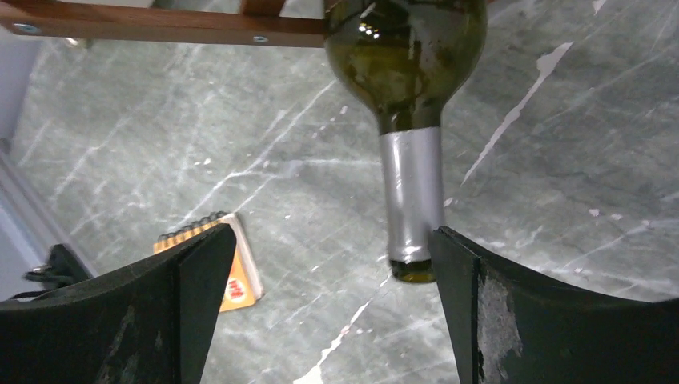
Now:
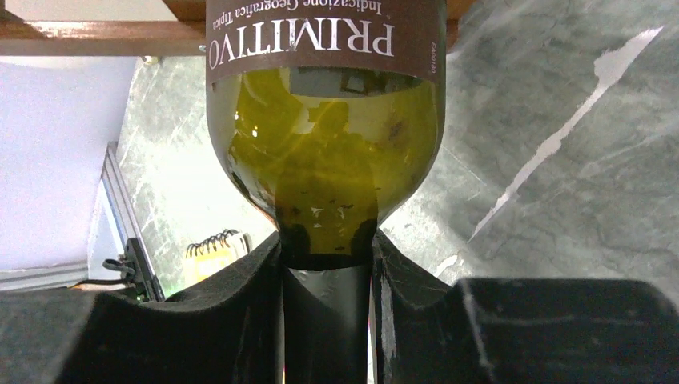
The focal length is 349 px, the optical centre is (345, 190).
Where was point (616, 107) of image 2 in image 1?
[550, 89]
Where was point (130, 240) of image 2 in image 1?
[55, 247]
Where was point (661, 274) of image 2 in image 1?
[581, 186]
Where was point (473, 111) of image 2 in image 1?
[458, 93]
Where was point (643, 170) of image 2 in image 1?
[568, 127]
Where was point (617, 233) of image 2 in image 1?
[556, 166]
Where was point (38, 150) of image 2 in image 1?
out of view
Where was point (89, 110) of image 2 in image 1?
out of view
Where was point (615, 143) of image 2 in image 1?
[552, 111]
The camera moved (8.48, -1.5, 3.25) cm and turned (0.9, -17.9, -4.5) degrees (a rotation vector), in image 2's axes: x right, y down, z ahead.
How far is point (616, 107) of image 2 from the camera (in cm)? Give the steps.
In image 1: (550, 89)
Lens distortion: small
With the camera's turn undone = (550, 89) rotated by (-0.9, 17.9, 4.5) degrees = (746, 92)
Parallax in x = 746 − 616 = 130 px
Pixels from centre = 746 − 345 = 401 px
Depth = (focal length × move right − pixels from centre × move ahead) ÷ parallax = (349 × 8.48 − 401 × 3.25) ÷ 130 = (2959.52 − 1303.25) ÷ 130 = 1656.27 ÷ 130 = 12.7 cm
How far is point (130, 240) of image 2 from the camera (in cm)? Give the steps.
In image 1: (55, 247)
Lens distortion: small
With the camera's turn undone = (55, 247) rotated by (-0.9, 17.9, 4.5) degrees = (202, 227)
Parallax in x = 202 − 130 = 72 px
Pixels from centre = 202 − 345 = -143 px
Depth = (focal length × move right − pixels from centre × move ahead) ÷ parallax = (349 × 8.48 − (-143) × 3.25) ÷ 72 = (2959.52 − (-464.75)) ÷ 72 = 3424.27 ÷ 72 = 47.6 cm
